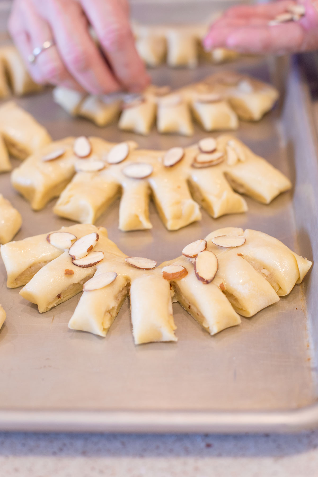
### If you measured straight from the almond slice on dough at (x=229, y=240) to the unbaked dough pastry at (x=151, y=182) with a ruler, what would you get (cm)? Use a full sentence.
As the crow flies, the almond slice on dough at (x=229, y=240) to the unbaked dough pastry at (x=151, y=182) is 7.0 cm.

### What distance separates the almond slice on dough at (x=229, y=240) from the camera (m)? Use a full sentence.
The z-distance from the camera to the almond slice on dough at (x=229, y=240) is 0.348 m.

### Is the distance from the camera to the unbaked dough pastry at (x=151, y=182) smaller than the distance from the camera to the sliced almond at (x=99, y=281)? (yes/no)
No

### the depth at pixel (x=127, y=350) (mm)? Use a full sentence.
Seen from the camera, pixel (x=127, y=350) lies at a depth of 322 mm.

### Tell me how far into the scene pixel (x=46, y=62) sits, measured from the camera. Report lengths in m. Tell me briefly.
The camera is separated from pixel (x=46, y=62) by 0.420 m.

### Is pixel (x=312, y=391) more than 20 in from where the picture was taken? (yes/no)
No

